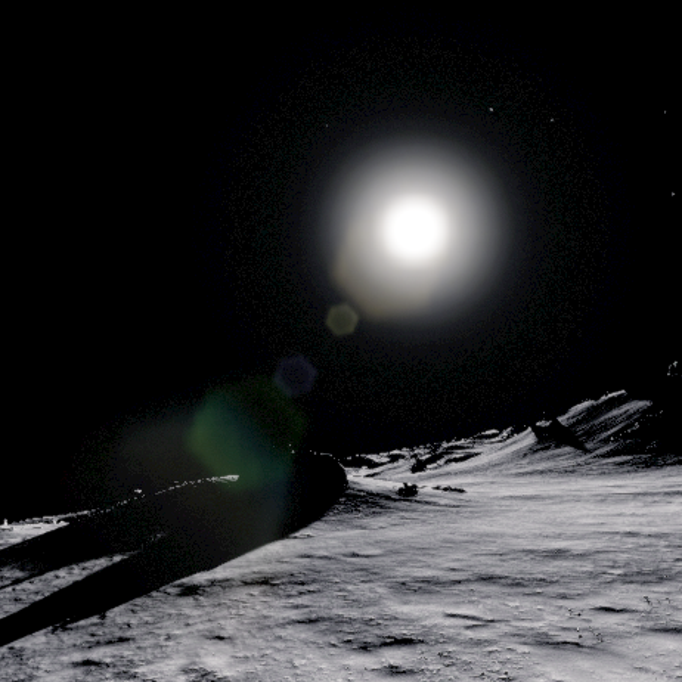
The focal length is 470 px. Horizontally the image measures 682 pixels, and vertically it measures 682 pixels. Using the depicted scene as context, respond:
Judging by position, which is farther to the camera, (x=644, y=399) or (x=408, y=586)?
(x=644, y=399)

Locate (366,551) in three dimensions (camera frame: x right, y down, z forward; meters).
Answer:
(0.78, 6.77, 14.91)

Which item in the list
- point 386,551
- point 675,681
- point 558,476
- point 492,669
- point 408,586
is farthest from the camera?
point 558,476

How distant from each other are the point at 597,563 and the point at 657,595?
268 cm

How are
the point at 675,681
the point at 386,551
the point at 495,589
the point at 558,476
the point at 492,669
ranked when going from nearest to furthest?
the point at 675,681
the point at 492,669
the point at 495,589
the point at 386,551
the point at 558,476

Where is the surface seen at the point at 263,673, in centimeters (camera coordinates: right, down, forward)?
(-114, 488, 675)

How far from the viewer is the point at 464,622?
7.98 meters

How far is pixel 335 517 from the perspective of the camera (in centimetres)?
2249

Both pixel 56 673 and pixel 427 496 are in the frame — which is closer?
pixel 56 673

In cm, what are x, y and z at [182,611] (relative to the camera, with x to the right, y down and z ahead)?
(-372, 639, 1077)

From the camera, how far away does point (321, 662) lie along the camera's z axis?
696cm

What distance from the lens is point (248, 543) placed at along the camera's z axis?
18174 mm

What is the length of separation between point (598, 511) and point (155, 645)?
59.5 feet

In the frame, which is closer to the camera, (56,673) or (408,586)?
(56,673)

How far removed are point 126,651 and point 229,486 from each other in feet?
69.1

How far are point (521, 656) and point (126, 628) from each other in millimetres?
8337

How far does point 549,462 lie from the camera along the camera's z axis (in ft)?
178

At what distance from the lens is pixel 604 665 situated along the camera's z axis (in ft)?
19.7

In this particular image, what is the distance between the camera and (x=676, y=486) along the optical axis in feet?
100.0

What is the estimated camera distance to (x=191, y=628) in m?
9.39

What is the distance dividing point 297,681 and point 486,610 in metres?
3.84

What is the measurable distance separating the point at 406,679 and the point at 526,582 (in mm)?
5073

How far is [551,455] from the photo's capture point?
58.2m
